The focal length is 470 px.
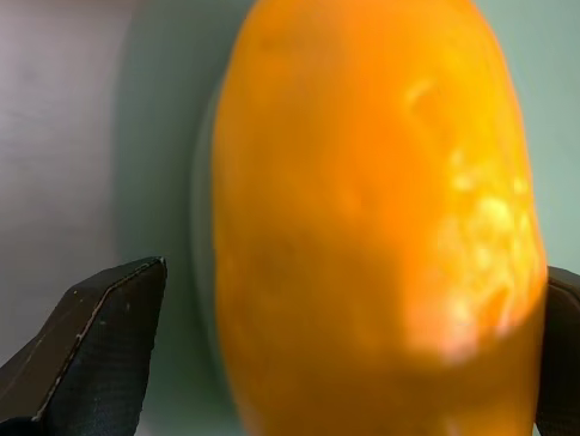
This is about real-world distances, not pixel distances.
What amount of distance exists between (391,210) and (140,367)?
0.053 metres

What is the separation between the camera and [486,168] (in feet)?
0.213

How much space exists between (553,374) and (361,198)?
0.046 m

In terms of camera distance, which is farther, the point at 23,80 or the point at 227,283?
the point at 23,80

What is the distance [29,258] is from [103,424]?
0.163 feet

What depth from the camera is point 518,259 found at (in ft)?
0.224

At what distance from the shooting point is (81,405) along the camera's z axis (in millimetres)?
62

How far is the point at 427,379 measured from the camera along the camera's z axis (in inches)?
2.42

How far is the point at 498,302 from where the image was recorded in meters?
0.066

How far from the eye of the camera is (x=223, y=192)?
0.238 feet

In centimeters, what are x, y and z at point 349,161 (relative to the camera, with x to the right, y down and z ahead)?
(0.8, -0.7, 6.1)

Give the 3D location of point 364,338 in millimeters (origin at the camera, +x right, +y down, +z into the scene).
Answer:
(10, 16, 61)

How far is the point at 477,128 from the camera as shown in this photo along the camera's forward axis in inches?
2.57

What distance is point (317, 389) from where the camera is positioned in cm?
6.4

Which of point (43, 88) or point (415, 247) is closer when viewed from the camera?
point (415, 247)

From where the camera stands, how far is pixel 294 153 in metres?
0.064

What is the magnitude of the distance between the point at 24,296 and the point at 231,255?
2.25 inches

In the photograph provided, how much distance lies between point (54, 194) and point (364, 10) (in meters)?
0.077

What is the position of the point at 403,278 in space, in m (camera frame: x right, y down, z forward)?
(0.015, 0.008, 0.061)

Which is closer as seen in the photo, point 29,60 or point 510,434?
point 510,434
